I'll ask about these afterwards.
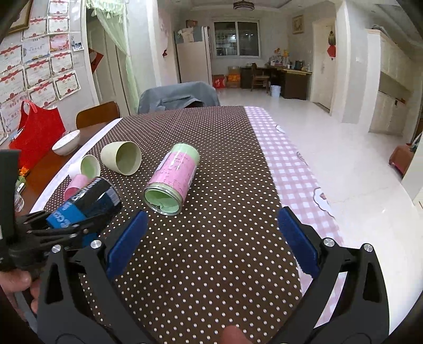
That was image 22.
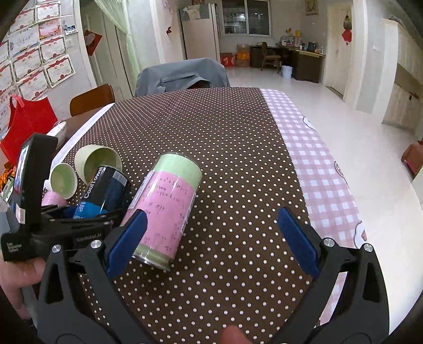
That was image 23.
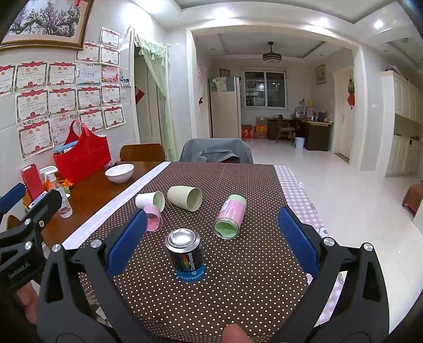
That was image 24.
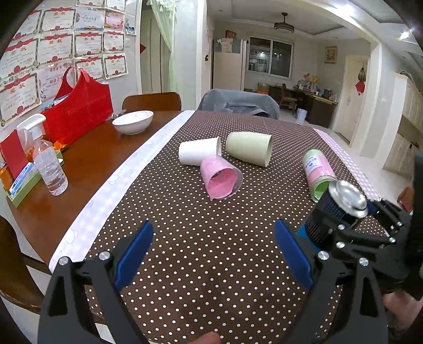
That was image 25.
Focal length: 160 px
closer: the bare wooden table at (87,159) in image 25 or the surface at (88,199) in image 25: The surface at (88,199) in image 25.
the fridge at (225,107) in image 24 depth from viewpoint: 385.1 centimetres.
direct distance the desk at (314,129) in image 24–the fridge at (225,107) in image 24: 229.1 centimetres.
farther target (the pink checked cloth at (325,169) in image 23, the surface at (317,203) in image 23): The pink checked cloth at (325,169) in image 23.
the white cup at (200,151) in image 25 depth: 34.0 centimetres.
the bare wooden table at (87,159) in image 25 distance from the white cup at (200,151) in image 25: 38.2 centimetres.
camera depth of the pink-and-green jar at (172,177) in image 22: 24.9 centimetres.
